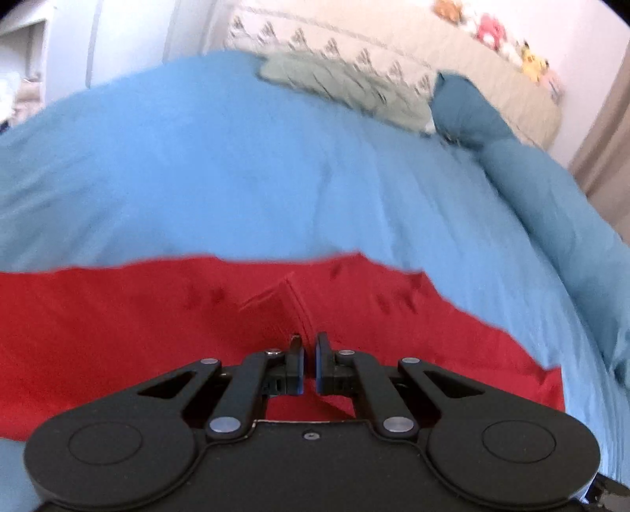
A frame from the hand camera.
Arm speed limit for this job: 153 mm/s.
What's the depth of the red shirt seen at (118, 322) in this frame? 6.6in.
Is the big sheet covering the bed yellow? No, the sheet on the bed is blue.
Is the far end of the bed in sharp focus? No, the far end of the bed looks soft and blurry.
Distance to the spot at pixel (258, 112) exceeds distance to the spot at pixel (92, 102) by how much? 7.5in.
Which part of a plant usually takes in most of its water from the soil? The roots
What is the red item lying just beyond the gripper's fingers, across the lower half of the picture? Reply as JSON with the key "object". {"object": "red cloth garment"}
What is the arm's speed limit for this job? The arm's speed limit is 153 mm/s.
